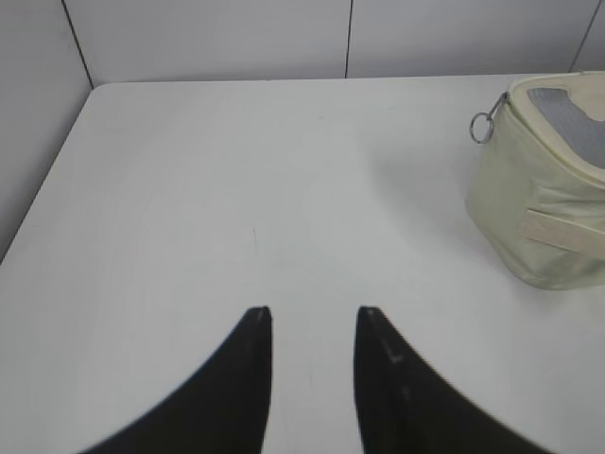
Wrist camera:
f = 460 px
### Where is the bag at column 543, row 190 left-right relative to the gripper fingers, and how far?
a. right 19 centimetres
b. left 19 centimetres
a

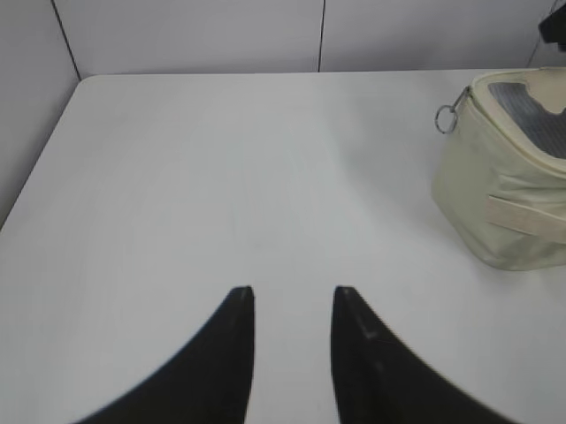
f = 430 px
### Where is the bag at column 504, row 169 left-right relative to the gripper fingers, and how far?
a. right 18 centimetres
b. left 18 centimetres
a

